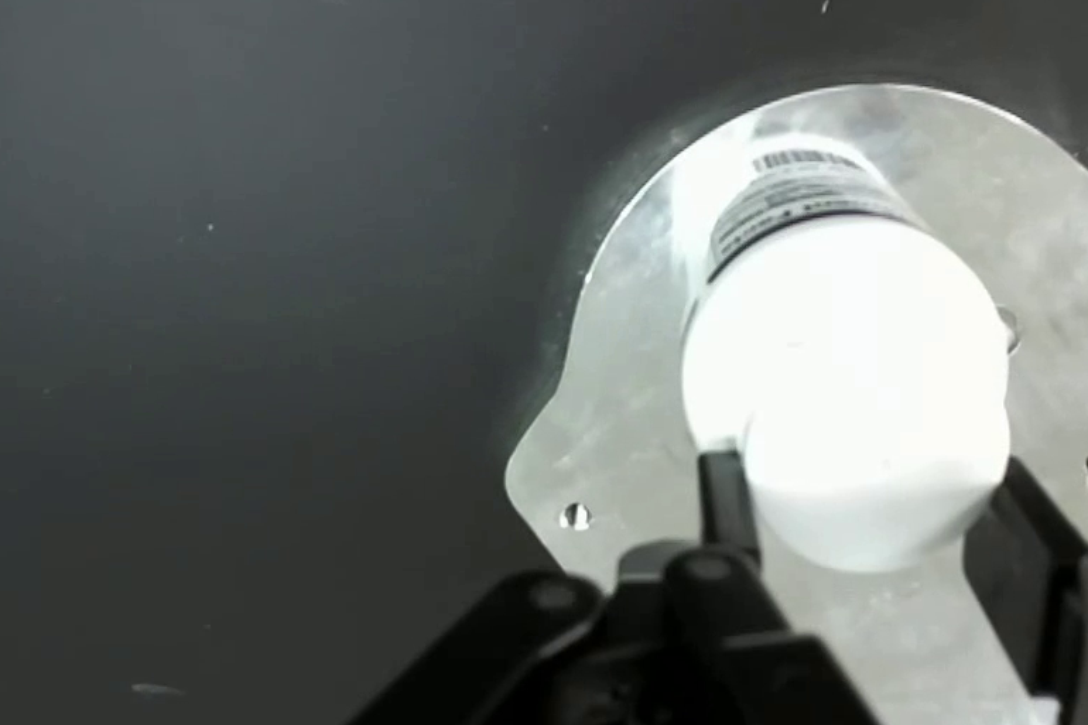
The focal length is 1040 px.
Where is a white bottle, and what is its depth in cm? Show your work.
Location: (847, 332)
Endpoints: (742, 452), (949, 249)
Apparent size = √((949 - 742)² + (452 - 249)²) = 290 px
True size ≈ 4.6 cm
Distance = focal length × true size / apparent size = 1040 × 4.6 / 290 = 16.5 cm
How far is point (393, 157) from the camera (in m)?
0.26
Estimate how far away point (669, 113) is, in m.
0.25
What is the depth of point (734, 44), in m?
0.24
